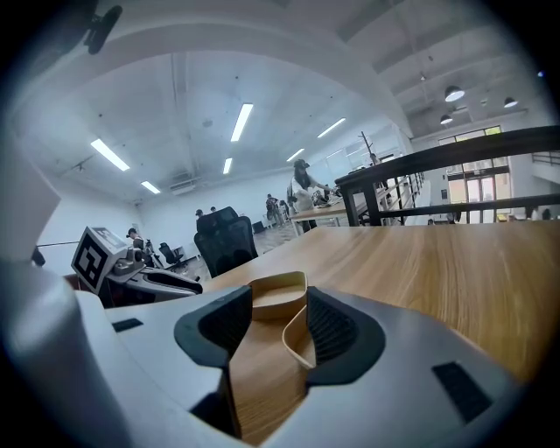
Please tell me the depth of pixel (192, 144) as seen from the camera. roughly 119.7 inches
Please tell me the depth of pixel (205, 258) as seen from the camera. roughly 40.0 inches
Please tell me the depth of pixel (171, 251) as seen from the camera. roughly 167.4 inches
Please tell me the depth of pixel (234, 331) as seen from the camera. roughly 2.6 inches
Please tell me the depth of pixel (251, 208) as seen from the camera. roughly 220.4 inches
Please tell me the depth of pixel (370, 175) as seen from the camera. roughly 21.0 inches
